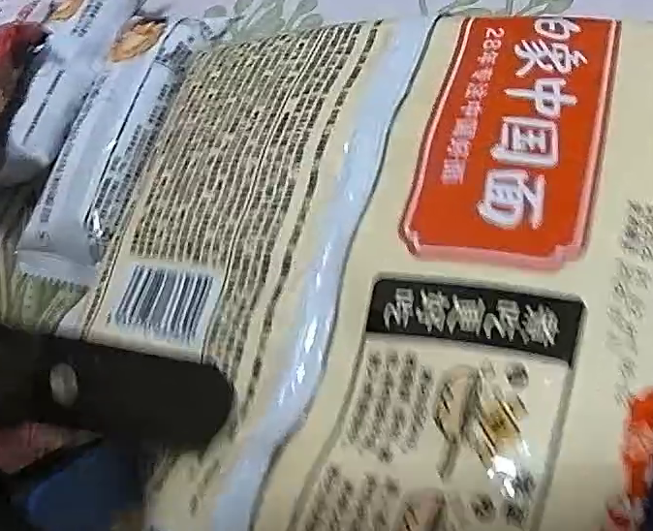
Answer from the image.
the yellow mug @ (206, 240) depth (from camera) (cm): Not found
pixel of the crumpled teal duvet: Not in the image
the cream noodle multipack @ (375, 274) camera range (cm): 14.2
